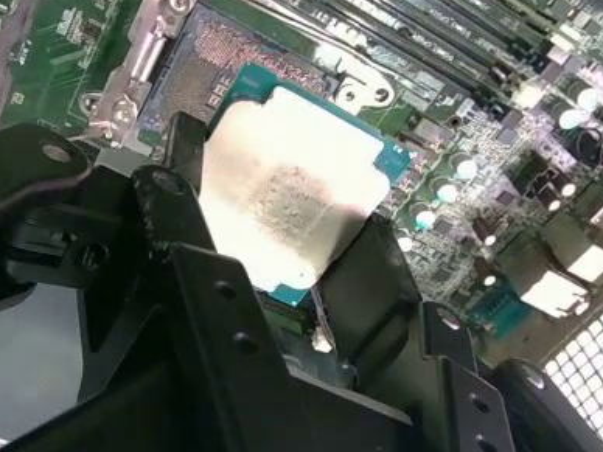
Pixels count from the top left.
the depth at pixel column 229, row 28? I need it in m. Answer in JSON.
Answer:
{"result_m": 0.215}
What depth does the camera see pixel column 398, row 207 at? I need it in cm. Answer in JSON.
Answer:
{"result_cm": 26.5}
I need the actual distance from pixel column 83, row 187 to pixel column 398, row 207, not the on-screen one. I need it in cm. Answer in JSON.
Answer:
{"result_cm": 18.0}
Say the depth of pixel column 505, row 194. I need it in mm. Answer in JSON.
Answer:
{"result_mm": 267}
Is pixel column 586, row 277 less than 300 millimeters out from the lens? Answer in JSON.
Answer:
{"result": true}
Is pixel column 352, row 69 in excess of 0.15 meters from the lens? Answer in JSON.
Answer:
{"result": true}
